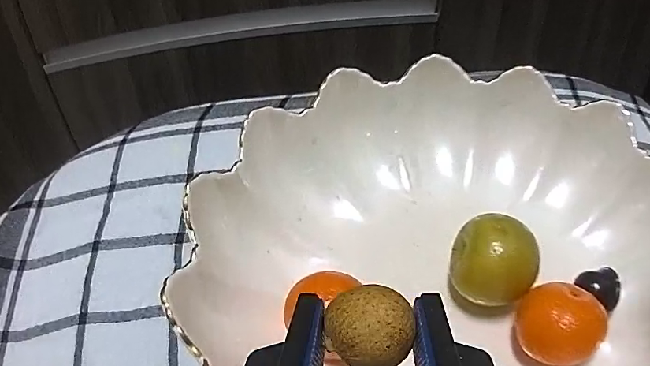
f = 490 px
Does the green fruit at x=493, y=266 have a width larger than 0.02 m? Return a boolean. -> true
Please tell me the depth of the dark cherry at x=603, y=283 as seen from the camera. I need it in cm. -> Around 23.3 cm.
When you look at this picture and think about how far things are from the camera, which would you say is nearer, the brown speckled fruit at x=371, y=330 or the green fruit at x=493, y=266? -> It looks like the brown speckled fruit is nearer.
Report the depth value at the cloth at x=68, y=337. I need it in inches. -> Looks like 9.2 in.
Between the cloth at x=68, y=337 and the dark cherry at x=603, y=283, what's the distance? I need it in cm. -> Around 30.0 cm.
